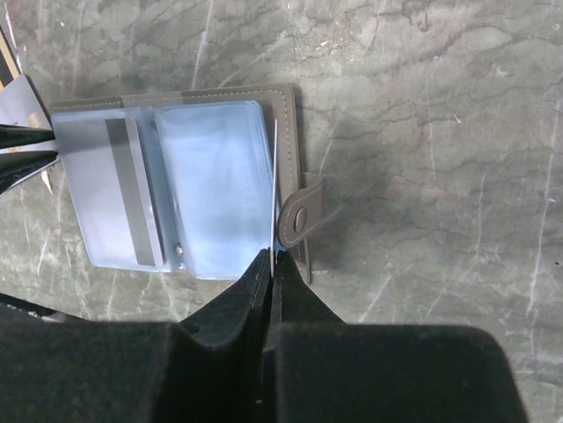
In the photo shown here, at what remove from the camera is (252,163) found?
16.4cm

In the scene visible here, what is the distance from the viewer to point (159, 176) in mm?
189

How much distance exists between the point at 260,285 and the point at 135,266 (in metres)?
0.152

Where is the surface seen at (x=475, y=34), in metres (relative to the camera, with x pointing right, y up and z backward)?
(0.071, 0.065, -0.137)

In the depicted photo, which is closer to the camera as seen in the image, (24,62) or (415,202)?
(415,202)

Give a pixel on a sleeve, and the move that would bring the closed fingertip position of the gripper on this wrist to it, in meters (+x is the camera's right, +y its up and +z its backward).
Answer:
[214,189], offset (-0.029, 0.028, -0.027)

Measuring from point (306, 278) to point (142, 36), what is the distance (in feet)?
0.489

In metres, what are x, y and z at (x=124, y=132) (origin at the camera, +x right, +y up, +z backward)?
(-0.077, 0.038, -0.187)

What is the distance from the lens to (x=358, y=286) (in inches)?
7.54

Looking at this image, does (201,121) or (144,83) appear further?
(144,83)

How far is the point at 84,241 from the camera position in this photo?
0.802 ft

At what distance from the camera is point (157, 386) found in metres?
0.031

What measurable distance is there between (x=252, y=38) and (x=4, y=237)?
265 mm

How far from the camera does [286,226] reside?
142 millimetres

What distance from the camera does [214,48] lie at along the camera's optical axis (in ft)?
0.589

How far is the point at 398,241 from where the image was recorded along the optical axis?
0.175 m

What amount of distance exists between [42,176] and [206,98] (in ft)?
0.489

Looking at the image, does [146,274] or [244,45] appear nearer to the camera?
[244,45]
